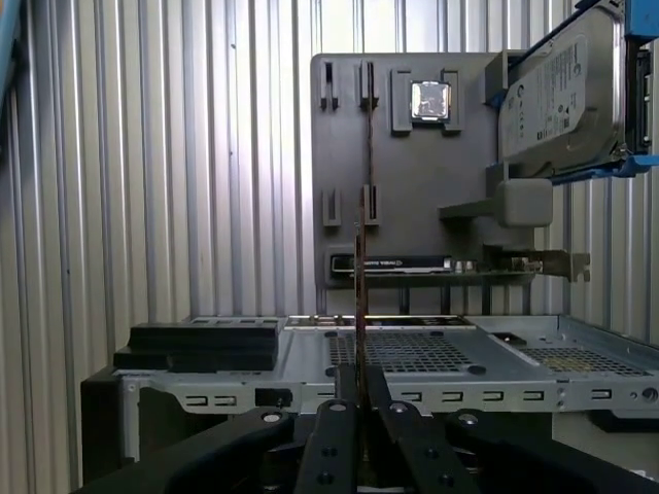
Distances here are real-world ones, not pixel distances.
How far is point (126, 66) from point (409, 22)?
0.864 ft

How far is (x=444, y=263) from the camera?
30.5 centimetres

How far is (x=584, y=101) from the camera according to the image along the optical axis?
0.26 meters

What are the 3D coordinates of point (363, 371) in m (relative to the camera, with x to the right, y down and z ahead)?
(0.013, 0.045, 0.153)

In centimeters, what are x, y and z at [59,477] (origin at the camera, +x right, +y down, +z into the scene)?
(-25.7, 21.4, 38.2)

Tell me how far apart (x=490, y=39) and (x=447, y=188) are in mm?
147

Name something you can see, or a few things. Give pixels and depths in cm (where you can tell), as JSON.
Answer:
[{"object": "ram", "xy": [362, 257]}, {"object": "small square processor", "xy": [431, 101], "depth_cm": 35.7}, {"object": "expansion card", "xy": [442, 270], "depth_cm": 30.3}, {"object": "silver hard drive", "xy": [562, 93], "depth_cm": 27.4}, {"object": "holder", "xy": [412, 206], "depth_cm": 37.2}]

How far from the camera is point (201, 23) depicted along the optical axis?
370mm

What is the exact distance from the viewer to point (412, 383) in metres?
0.21

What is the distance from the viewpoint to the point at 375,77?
0.36 meters

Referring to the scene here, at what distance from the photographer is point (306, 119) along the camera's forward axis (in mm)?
373

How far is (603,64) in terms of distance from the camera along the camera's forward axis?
0.24 meters

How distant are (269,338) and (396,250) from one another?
171mm

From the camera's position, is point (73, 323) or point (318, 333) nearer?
point (318, 333)

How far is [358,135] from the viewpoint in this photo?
36.9 cm

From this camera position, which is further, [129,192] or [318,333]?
[129,192]

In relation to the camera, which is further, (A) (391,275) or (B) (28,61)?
(B) (28,61)

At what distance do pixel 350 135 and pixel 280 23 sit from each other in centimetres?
12.3
